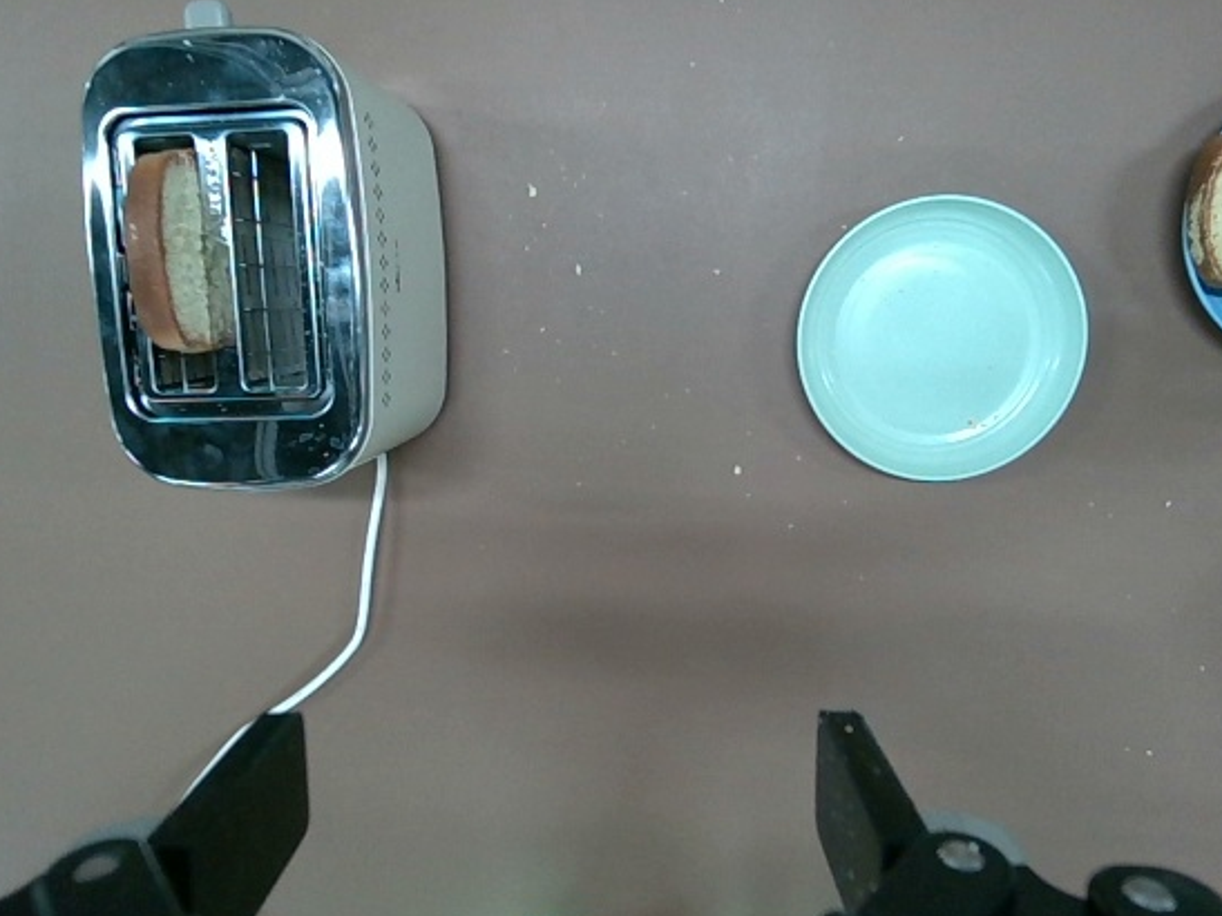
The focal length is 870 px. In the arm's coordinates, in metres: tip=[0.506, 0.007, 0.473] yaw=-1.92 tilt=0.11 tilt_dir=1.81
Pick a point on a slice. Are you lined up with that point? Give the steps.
Slice: at (177, 253)
Where the gripper would land: (664, 390)
Offset right in the picture ≈ -0.233 m
Offset up in the picture ≈ 0.100 m
Picture right, in the arm's axes = (cos(yaw), sin(yaw)) = (cos(-1.92), sin(-1.92)) = (-0.342, -0.940)
Picture up, in the arm's axes = (-sin(yaw), cos(yaw)) = (0.940, -0.342)
Move = offset right * picture right + offset up * picture up = -0.233 * (-0.342, -0.940) + 0.100 * (0.940, -0.342) = (0.174, 0.185) m
Target = tip + move = (0.506, 0.007) + (0.174, 0.185) = (0.680, 0.192) m
Length of the move = sqrt(0.174^2 + 0.185^2) = 0.254 m
Lined up (within 0.02 m)? 0.254 >= 0.02, so no
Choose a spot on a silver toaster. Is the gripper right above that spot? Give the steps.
Silver toaster: at (316, 164)
Where the gripper would land: (664, 390)
Offset right in the picture ≈ -0.173 m
Offset up in the picture ≈ 0.146 m
Picture right, in the arm's axes = (cos(yaw), sin(yaw)) = (cos(-1.92), sin(-1.92)) = (-0.342, -0.940)
Picture up, in the arm's axes = (-sin(yaw), cos(yaw)) = (0.940, -0.342)
Move = offset right * picture right + offset up * picture up = -0.173 * (-0.342, -0.940) + 0.146 * (0.940, -0.342) = (0.196, 0.113) m
Target = tip + move = (0.506, 0.007) + (0.196, 0.113) = (0.702, 0.120) m
Length of the move = sqrt(0.196^2 + 0.113^2) = 0.226 m
Lined up (within 0.02 m)? 0.226 >= 0.02, so no
